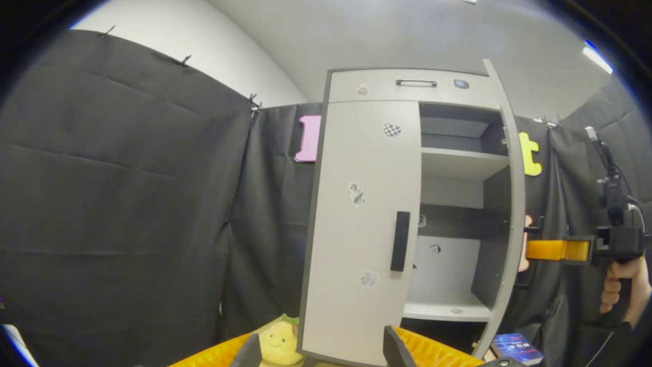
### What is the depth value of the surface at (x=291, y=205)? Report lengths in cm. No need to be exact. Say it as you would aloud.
one hundred seventeen centimetres

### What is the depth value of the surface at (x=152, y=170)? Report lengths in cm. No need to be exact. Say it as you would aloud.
eighty-three centimetres

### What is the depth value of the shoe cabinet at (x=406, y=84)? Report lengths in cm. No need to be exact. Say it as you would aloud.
sixty-one centimetres

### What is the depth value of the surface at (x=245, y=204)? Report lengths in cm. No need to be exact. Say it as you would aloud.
one hundred twenty centimetres

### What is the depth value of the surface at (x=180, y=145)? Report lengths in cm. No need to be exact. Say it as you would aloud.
ninety-seven centimetres

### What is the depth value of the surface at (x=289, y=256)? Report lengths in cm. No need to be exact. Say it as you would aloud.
one hundred eleven centimetres

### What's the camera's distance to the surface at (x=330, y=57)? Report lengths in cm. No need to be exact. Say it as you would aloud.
two hundred twenty centimetres

